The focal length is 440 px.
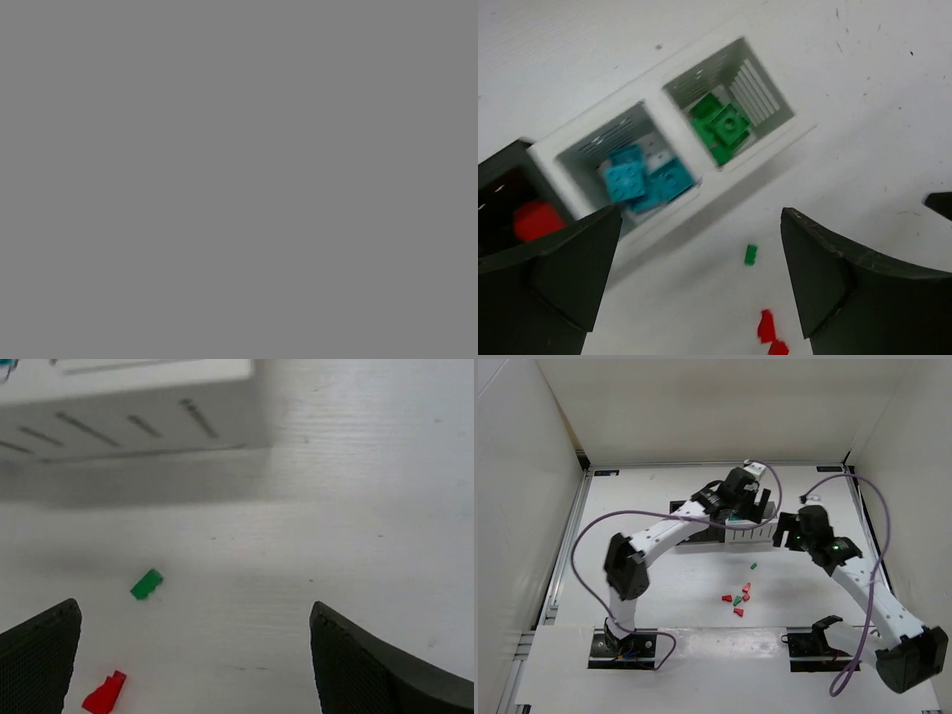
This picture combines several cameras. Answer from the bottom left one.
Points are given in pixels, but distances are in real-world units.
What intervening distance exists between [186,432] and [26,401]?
89 millimetres

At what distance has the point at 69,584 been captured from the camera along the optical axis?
32.4 cm

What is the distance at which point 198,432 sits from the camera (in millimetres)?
253

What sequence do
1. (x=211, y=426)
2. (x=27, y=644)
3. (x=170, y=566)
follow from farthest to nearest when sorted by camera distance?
(x=170, y=566), (x=211, y=426), (x=27, y=644)

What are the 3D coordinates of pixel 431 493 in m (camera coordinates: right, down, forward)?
(0.124, -0.028, 0.289)

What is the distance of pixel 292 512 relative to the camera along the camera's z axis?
0.301 meters

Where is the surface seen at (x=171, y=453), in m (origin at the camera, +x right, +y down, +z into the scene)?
(-0.047, -0.059, 0.313)

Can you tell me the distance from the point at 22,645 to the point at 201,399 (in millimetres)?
135

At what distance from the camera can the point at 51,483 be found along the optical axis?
326 millimetres

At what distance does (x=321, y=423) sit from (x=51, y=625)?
0.761 ft

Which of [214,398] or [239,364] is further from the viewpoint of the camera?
[214,398]

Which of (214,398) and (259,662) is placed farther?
(259,662)

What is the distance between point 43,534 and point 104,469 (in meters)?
0.070

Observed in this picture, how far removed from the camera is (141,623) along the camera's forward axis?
1.036 ft

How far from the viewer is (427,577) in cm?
28.9

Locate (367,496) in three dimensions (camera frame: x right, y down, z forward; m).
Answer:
(0.086, -0.026, 0.294)

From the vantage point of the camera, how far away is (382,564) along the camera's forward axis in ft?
0.960

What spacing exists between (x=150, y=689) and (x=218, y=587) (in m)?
0.093

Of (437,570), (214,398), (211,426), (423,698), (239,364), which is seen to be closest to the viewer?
(423,698)

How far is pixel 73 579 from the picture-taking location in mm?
323

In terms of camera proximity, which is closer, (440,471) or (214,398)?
(214,398)

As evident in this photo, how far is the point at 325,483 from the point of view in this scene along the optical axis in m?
0.298

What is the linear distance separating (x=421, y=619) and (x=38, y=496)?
288 millimetres
